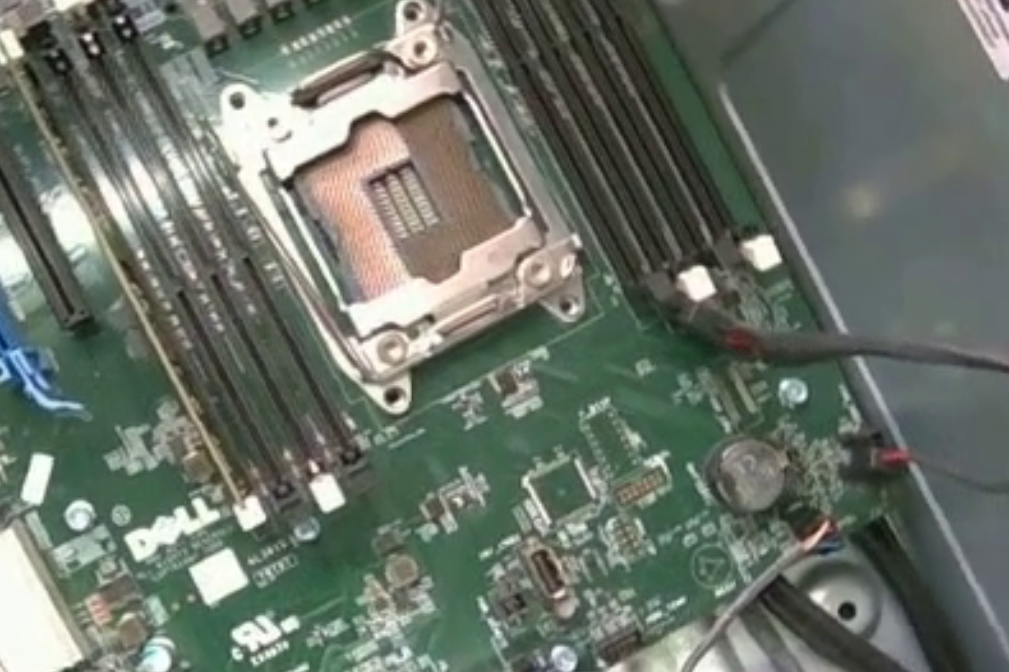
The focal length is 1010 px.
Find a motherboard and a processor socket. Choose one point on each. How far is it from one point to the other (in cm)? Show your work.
Motherboard: pixel (200, 254), depth ≈ 28.2 cm
Processor socket: pixel (415, 228), depth ≈ 28.6 cm
Offset across the image ≈ 6.1 cm
Depth offset = 28.6 - 28.2 = 0.4 cm
Straight-line distance = √(offset across the image² + depth offset²) = √(6.1² + 0.4²) = 6.1 cm
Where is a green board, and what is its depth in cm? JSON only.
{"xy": [558, 435], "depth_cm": 28.9}
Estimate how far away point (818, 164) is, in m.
0.261
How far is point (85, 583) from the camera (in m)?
0.282
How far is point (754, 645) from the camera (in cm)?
30.8
